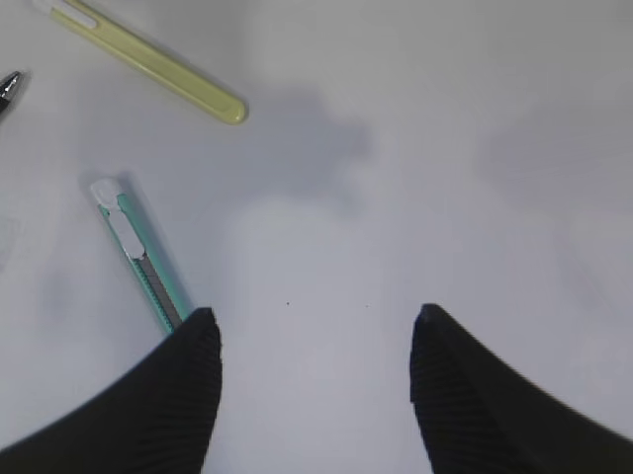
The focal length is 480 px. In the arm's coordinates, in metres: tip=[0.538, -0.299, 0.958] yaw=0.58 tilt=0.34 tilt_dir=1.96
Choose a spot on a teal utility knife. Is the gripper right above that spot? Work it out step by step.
Teal utility knife: pixel (131, 234)
Spot straight below the gripper: (289, 235)
Offset right in the picture ≈ -0.087 m
Offset up in the picture ≈ 0.003 m
Picture right, in the arm's axes = (cos(yaw), sin(yaw)) = (cos(0.58), sin(0.58)) = (0.836, 0.548)
Picture up, in the arm's axes = (-sin(yaw), cos(yaw)) = (-0.548, 0.836)
Move = offset right × picture right + offset up × picture up = -0.087 × (0.836, 0.548) + 0.003 × (-0.548, 0.836) = (-0.074, -0.045) m
Target = tip + move = (0.538, -0.299) + (-0.074, -0.045) = (0.464, -0.344) m
Distance to move = √((-0.074)² + (-0.045)²) = 0.087 m
Lined up (within 0.02 m)? 0.087 ≥ 0.02, so no
